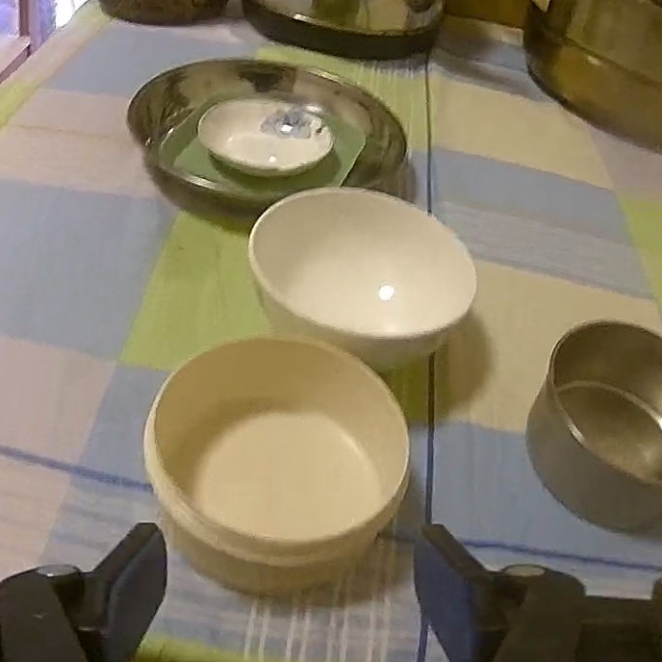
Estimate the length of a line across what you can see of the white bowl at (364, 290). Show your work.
True span ≈ 12.5 cm
Edges: (250, 231), (466, 315)
Apparent span = sqrt((466 - 250)^2 + (315 - 231)^2) = 232 px
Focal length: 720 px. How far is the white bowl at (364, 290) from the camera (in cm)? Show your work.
Depth = focal length * true span / apparent span = 720 * 12.5 / 232 = 38.8 cm
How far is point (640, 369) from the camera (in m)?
0.40
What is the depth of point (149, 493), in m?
0.34
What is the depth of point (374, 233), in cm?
42.2
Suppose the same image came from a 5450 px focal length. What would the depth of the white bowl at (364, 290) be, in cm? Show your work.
Depth = focal length * true span / apparent span = 5450 * 12.5 / 232 = 293.6 cm
